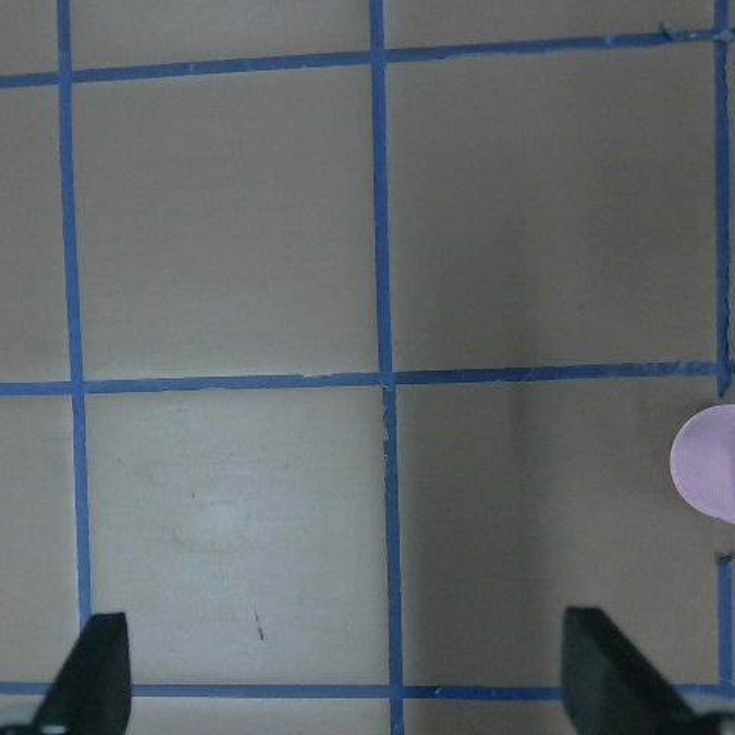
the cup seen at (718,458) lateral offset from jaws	0.259 m to the right.
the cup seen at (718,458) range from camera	0.449 m.
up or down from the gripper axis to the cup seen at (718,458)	Down.
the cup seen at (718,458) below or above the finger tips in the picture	Above.
